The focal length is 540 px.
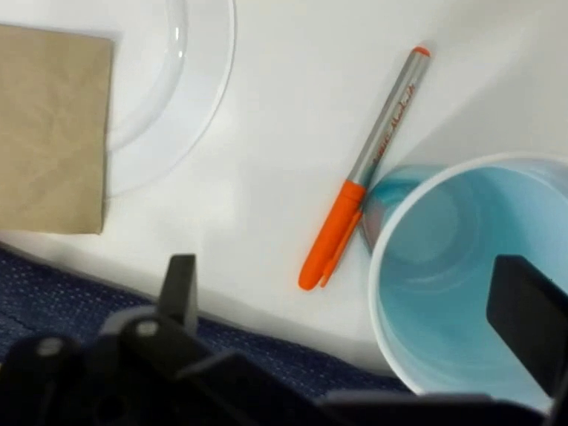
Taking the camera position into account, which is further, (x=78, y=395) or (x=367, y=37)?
(x=367, y=37)

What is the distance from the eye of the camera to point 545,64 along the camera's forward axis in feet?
0.976

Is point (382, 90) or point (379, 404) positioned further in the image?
point (382, 90)

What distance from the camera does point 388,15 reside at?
28.5 centimetres

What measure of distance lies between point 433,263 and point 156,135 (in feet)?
0.560

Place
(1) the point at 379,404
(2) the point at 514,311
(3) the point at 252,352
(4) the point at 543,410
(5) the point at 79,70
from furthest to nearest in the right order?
1. (3) the point at 252,352
2. (5) the point at 79,70
3. (4) the point at 543,410
4. (2) the point at 514,311
5. (1) the point at 379,404

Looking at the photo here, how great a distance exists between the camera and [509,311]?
0.503ft

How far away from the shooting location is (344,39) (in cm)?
28.6

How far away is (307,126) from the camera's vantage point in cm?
29.3

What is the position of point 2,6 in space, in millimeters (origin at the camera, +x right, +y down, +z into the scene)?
(-145, -107, 270)

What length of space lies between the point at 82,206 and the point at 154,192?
4.0 centimetres

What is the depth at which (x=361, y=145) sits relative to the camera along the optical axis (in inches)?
11.71

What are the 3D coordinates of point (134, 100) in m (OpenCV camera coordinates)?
(-0.079, -0.060, 0.284)

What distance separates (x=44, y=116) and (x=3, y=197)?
0.164ft

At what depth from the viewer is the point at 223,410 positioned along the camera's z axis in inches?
3.31

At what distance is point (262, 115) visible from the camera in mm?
290

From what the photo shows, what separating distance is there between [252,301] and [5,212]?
0.145 meters

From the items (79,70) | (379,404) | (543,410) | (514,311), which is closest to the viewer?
(379,404)

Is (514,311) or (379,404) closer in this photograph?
(379,404)

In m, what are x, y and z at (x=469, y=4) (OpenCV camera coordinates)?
(0.094, -0.107, 0.288)

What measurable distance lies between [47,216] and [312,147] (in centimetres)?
14.9

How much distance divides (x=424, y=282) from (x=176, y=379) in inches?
9.62

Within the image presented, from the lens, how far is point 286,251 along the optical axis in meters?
0.306
